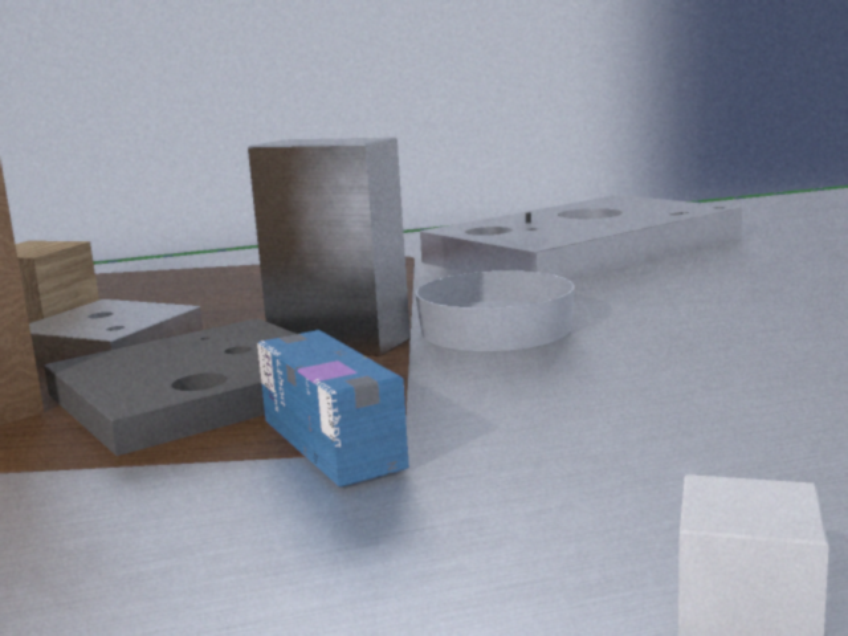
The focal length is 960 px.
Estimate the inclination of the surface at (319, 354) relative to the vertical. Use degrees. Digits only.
90
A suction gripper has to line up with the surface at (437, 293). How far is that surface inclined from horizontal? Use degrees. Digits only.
85
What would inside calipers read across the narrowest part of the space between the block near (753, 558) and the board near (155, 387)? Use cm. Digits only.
20
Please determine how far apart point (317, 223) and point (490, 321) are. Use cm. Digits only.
10
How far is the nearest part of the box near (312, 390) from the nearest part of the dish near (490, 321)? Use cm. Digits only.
9
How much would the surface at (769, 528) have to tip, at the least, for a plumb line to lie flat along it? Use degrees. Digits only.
90
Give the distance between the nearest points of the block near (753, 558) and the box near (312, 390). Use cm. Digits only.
11
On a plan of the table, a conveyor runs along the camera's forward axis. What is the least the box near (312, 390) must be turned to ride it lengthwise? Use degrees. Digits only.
27
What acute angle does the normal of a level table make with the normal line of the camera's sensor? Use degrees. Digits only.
75
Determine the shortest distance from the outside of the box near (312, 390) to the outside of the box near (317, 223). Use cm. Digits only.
7
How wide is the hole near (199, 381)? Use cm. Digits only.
2
